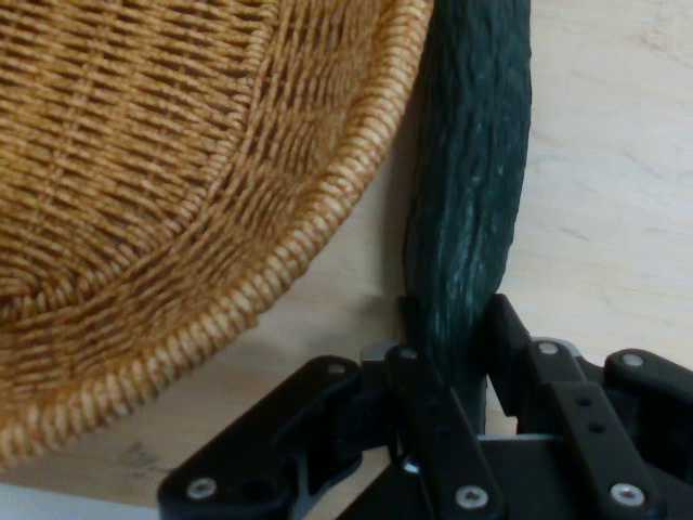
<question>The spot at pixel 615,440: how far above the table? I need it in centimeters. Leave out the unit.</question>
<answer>10.7</answer>
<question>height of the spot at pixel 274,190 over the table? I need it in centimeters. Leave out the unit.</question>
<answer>1.6</answer>
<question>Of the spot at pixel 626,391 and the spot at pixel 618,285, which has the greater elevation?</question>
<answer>spot at pixel 626,391</answer>
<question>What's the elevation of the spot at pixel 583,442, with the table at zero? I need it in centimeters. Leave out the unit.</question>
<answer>10.7</answer>
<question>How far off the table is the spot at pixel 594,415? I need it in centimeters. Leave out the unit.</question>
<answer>10.0</answer>
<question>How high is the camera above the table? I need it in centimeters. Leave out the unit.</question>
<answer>21.2</answer>
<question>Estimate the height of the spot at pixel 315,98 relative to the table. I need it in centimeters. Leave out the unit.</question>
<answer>1.7</answer>
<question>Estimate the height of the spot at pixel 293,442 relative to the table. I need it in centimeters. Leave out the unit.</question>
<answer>8.3</answer>
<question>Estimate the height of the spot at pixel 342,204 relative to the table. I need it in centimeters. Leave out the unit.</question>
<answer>7.7</answer>
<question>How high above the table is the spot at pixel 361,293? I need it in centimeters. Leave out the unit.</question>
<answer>0.0</answer>
